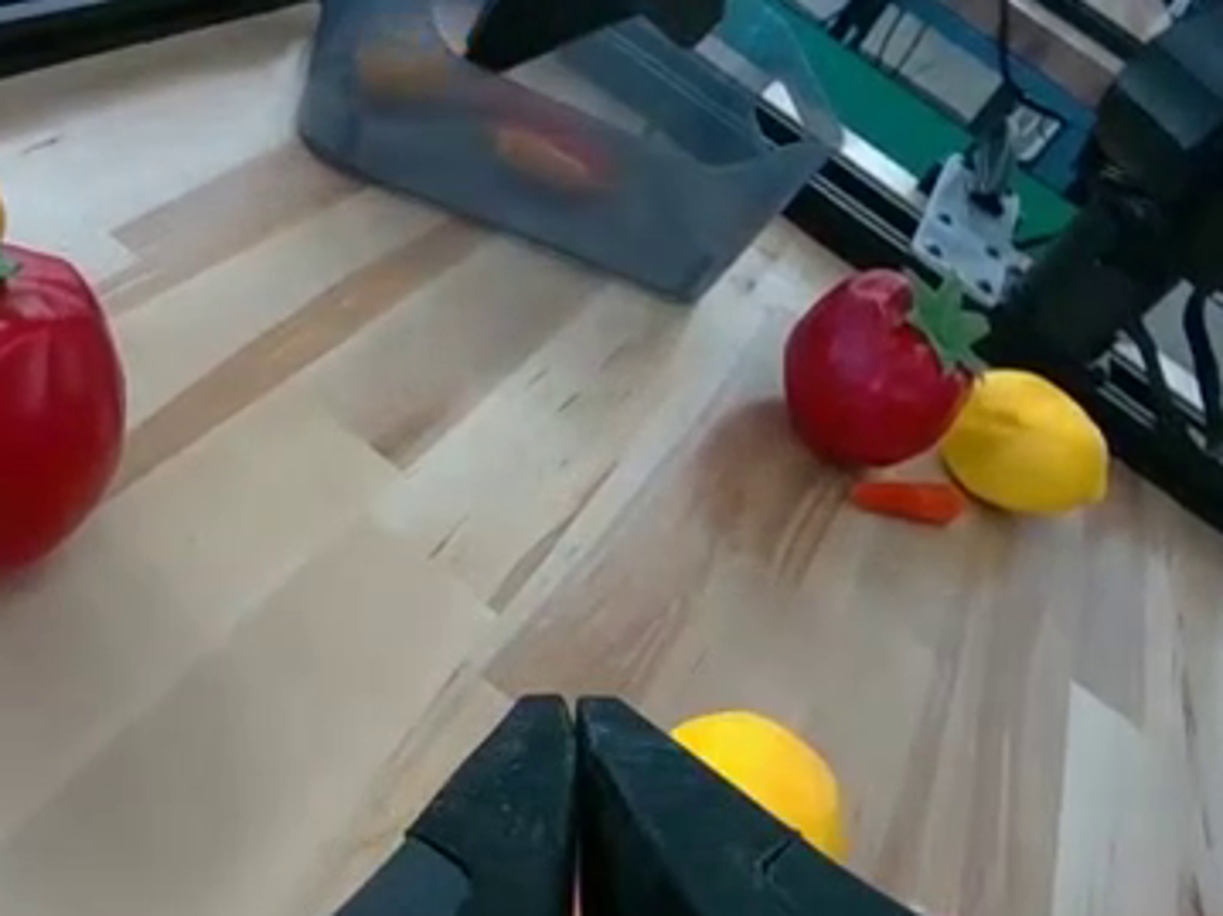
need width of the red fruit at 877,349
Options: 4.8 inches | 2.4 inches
2.4 inches
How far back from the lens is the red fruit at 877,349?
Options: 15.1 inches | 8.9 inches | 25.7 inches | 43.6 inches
15.1 inches
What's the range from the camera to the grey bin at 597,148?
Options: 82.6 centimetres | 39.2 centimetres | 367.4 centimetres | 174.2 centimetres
39.2 centimetres
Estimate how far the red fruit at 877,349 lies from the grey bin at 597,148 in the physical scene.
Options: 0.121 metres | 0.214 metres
0.121 metres
